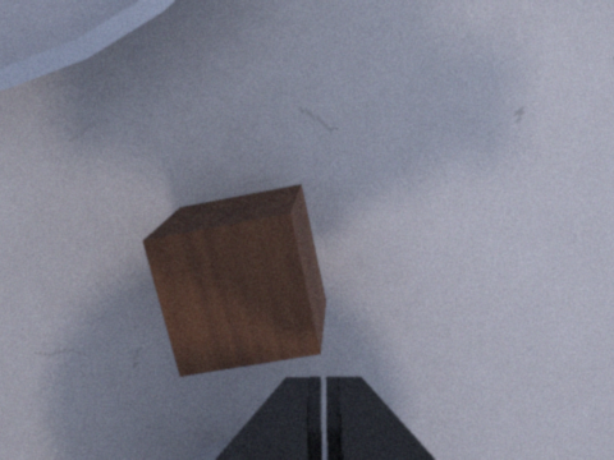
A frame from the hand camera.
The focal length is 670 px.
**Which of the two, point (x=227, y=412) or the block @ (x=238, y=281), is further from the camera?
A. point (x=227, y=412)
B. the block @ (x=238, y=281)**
A. point (x=227, y=412)

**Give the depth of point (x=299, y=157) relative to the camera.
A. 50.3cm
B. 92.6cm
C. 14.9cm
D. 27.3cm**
C. 14.9cm

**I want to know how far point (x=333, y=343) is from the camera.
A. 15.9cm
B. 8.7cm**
A. 15.9cm

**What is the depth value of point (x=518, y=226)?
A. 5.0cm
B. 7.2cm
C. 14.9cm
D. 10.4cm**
C. 14.9cm

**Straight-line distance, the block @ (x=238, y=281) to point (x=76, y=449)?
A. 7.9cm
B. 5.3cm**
A. 7.9cm

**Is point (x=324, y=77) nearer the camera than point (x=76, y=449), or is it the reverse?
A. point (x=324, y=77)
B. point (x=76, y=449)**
A. point (x=324, y=77)

